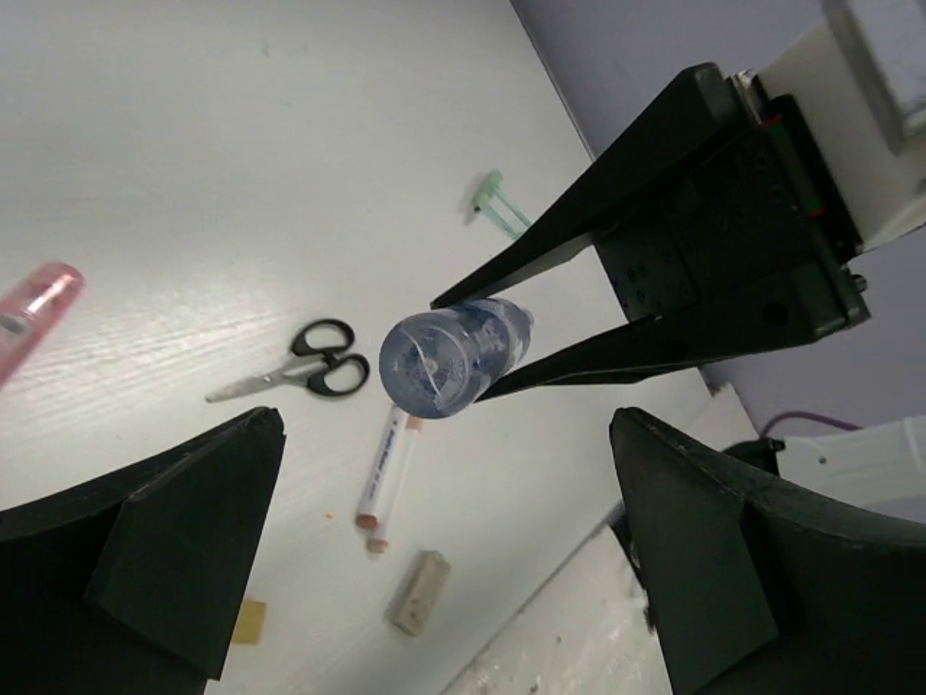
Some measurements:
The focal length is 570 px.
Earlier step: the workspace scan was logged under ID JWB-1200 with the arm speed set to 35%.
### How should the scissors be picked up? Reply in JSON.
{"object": "scissors", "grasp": "by the black handles", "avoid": "the blades", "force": "gentle but firm"}

### Width across the beige block @ (x=415, y=591), please. Give it in m.
Something like 0.025 meters.

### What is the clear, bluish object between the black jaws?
It is a small clear plastic bottle.

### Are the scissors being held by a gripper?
No, they're lying on the table.

### What is the real-world size of the beige block @ (x=415, y=591) at its longest? Give it in m.
Roughly 0.056 meters.

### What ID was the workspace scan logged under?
The workspace scan was logged under ID JWB-1200.

